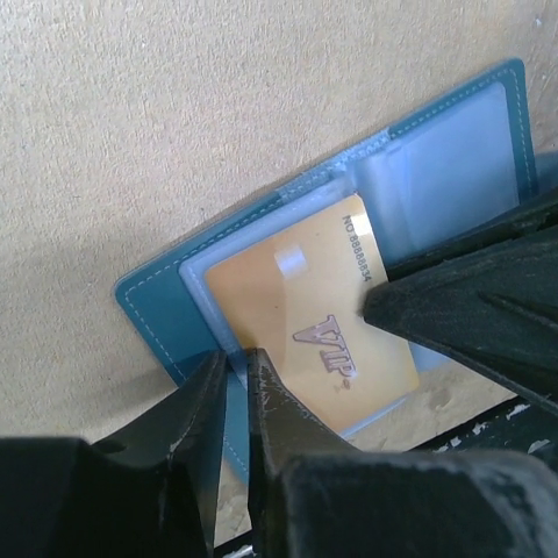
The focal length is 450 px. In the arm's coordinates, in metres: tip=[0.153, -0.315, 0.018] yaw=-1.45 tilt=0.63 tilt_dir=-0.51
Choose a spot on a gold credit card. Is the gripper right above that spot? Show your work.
Gold credit card: at (287, 293)
Spot straight below the gripper: (228, 348)
Offset right in the image ≈ 0.018 m
Offset up in the image ≈ 0.021 m
Image right, in the arm's axes = (cos(yaw), sin(yaw)) = (cos(-1.45), sin(-1.45)) = (0.121, -0.993)
Image up, in the arm's axes = (-sin(yaw), cos(yaw)) = (0.993, 0.121)
Move = offset right × image right + offset up × image up = 0.018 × (0.121, -0.993) + 0.021 × (0.993, 0.121) = (0.023, -0.015) m
New position = tip + move = (0.153, -0.315) + (0.023, -0.015) = (0.176, -0.330) m
Distance to move = √(0.023² + (-0.015)²) = 0.027 m
Lined up (within 0.02 m)? 0.027 ≥ 0.02, so no
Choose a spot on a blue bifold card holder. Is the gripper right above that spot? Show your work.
Blue bifold card holder: at (450, 167)
Spot straight below the gripper: (228, 348)
Offset right in the image ≈ 0.084 m
Offset up in the image ≈ 0.058 m
Image right, in the arm's axes = (cos(yaw), sin(yaw)) = (cos(-1.45), sin(-1.45)) = (0.121, -0.993)
Image up, in the arm's axes = (-sin(yaw), cos(yaw)) = (0.993, 0.121)
Move = offset right × image right + offset up × image up = 0.084 × (0.121, -0.993) + 0.058 × (0.993, 0.121) = (0.068, -0.076) m
New position = tip + move = (0.153, -0.315) + (0.068, -0.076) = (0.221, -0.391) m
Distance to move = √(0.068² + (-0.076)²) = 0.102 m
Lined up (within 0.02 m)? 0.102 ≥ 0.02, so no
